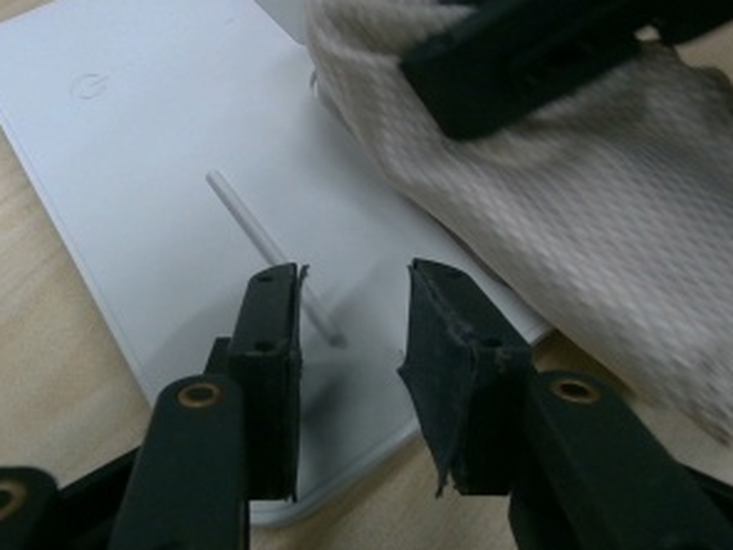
- front-most of point (442,457), point (231,419): point (231,419)
- true distance point (92,526) to point (214,248): 2.9 in
- more remote of point (214,248) and point (446,402): point (214,248)
- depth to point (209,152): 5.4 in
- point (442,457)–point (486,422) distance: 0.5 in
